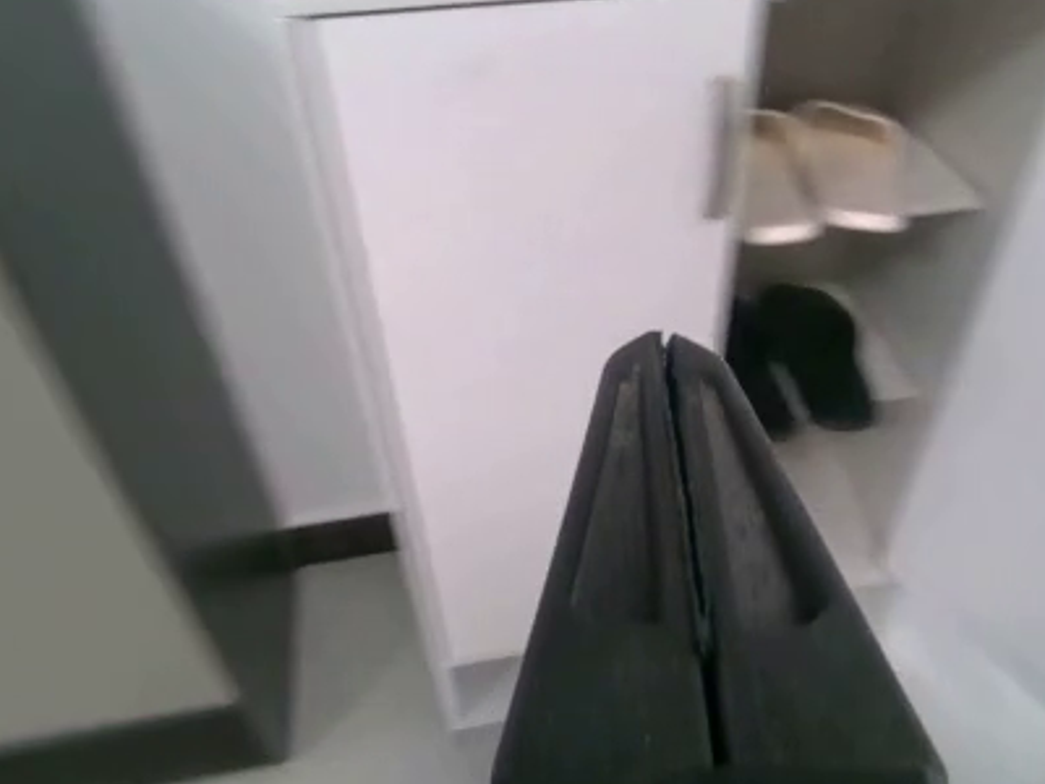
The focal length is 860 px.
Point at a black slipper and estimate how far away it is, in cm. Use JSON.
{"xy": [811, 333], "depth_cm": 82.1}
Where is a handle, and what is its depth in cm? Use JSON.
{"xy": [722, 90], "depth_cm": 48.8}
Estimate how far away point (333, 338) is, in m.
0.862
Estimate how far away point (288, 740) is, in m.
0.893
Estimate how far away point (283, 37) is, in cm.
41.4
